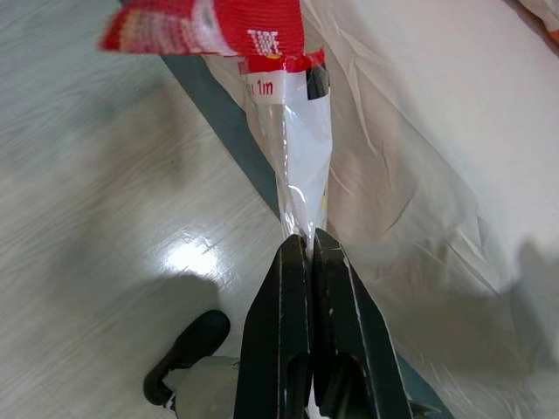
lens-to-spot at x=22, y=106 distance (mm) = 580
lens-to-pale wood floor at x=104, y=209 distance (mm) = 600
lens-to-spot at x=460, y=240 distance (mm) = 353
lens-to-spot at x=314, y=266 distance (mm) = 89
